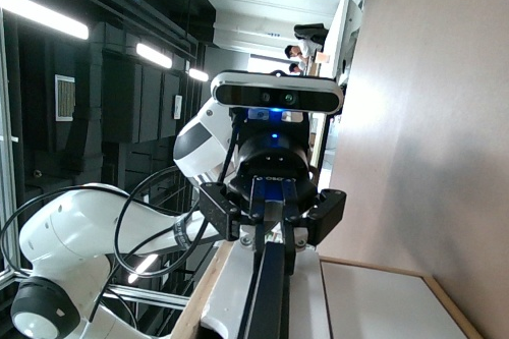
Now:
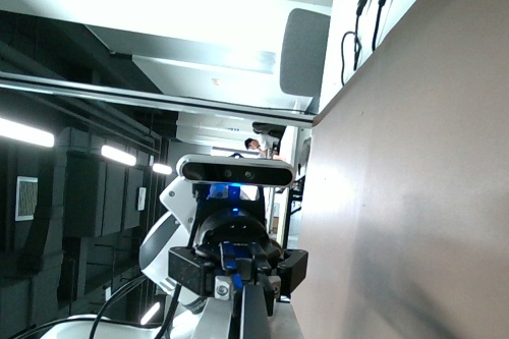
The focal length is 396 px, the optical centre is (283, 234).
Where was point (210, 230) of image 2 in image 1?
moved
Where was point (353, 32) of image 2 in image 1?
out of view
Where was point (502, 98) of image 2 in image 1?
out of view
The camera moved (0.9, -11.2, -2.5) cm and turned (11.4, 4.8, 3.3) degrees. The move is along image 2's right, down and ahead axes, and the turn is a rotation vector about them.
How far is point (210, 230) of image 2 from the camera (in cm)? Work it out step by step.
Same point in image 1: it moved, so can't triangulate
Depth ≈ 31.5 cm
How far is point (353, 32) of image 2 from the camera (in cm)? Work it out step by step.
Same point in image 1: out of view, so can't triangulate
Depth ≈ 83.8 cm
